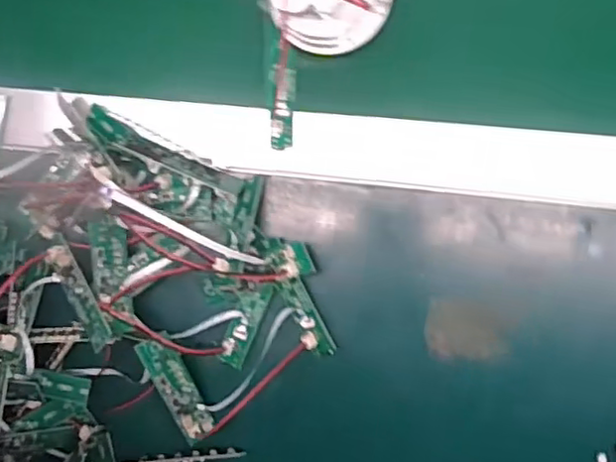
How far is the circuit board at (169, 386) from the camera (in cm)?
41.0
